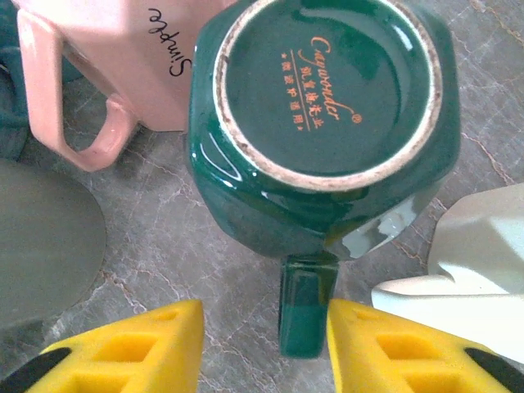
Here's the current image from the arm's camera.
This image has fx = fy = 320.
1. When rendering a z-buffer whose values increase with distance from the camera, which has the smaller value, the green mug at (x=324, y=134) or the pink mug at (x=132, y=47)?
the green mug
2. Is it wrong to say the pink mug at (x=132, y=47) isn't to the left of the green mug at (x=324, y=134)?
yes
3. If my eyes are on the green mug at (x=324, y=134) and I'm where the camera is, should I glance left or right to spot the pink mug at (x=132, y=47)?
left
